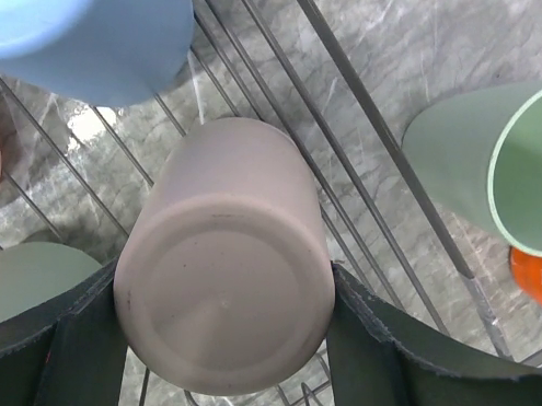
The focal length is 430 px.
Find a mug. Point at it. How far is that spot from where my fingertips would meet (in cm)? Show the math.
Where the fingertips would meet: at (233, 270), depth ≈ 14.9 cm
Mug: at (223, 288), depth ≈ 11.3 cm
Forward = object depth - fingertip depth = 11.3 - 14.9 = -3.6 cm
Right of the fingertips ≈ -0.1 cm
Down from the fingertips ≈ 0.0 cm
Distance = √(forward² + right² + down²) = √((-3.6)² + (-0.1)² + 0.0²) = 3.6 cm
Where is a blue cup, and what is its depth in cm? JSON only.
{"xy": [92, 27], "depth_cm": 10.5}
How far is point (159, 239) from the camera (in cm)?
10.9
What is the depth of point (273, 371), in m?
0.121
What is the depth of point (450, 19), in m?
0.259
